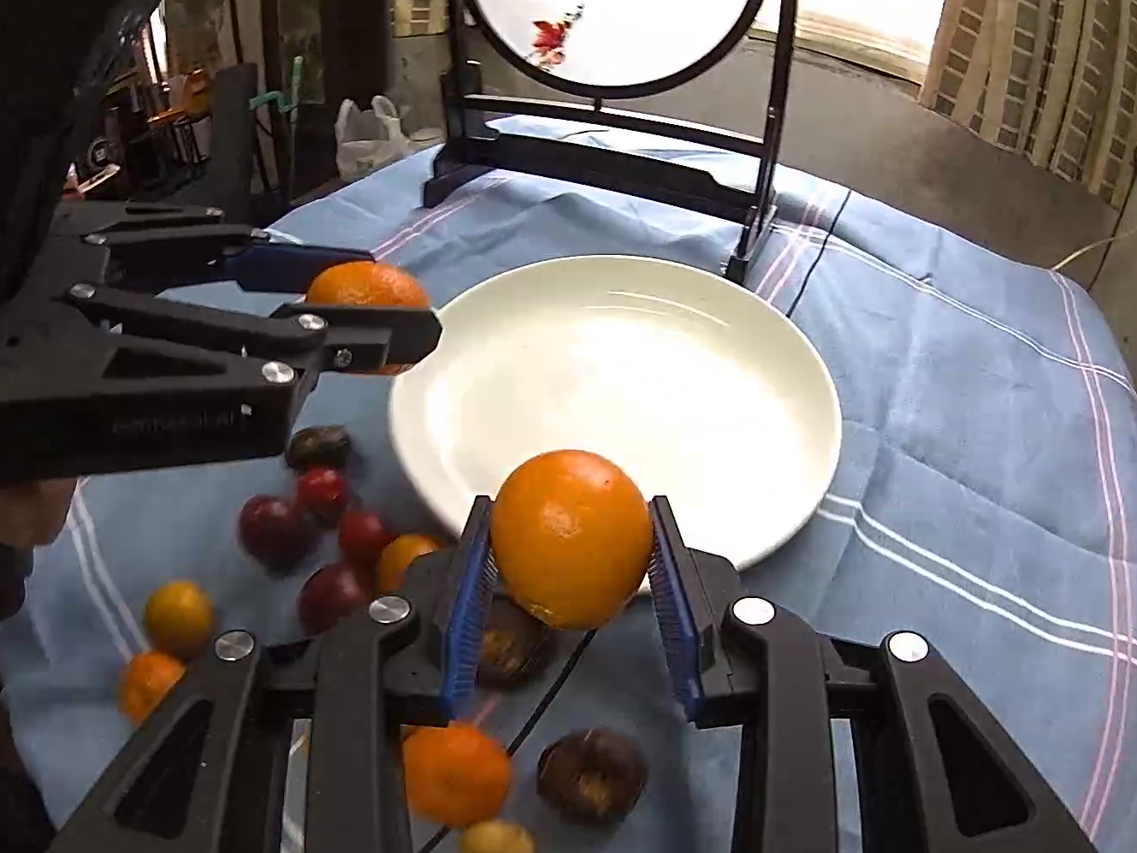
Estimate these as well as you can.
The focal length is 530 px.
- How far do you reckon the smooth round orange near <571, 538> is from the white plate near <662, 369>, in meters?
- ~0.250 meters
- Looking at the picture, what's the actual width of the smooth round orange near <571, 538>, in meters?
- ~0.036 meters
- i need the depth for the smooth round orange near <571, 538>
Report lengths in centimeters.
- ~9.7 centimeters
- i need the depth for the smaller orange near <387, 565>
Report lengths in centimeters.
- ~21.1 centimeters
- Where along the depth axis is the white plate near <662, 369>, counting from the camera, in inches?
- ~13.3 inches
